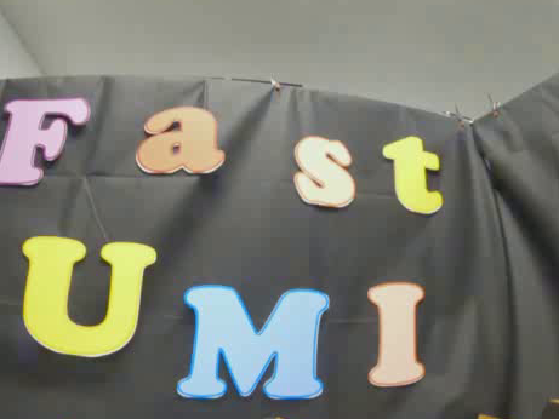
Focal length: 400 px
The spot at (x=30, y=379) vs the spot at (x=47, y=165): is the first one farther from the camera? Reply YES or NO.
NO

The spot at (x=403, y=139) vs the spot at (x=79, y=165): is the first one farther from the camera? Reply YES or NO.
YES

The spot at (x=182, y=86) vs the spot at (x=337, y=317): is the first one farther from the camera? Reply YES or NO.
YES

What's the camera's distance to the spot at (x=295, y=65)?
around 266.7 centimetres

